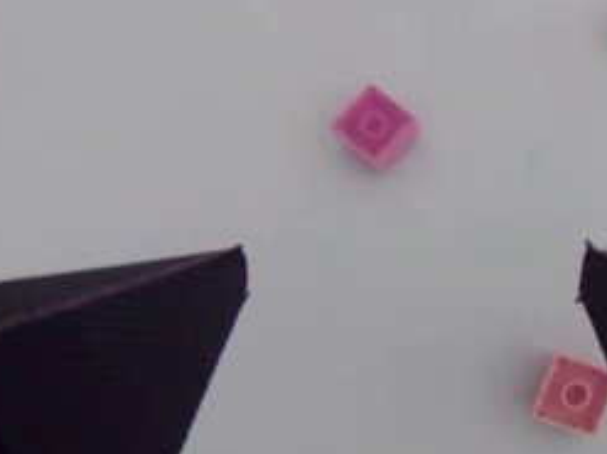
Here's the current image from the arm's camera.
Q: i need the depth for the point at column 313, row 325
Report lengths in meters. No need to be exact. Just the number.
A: 0.28
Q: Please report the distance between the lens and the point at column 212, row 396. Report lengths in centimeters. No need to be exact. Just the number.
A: 29
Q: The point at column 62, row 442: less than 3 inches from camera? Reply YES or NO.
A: YES
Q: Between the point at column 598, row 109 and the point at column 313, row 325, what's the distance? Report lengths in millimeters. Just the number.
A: 187
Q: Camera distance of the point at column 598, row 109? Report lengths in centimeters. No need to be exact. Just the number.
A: 26
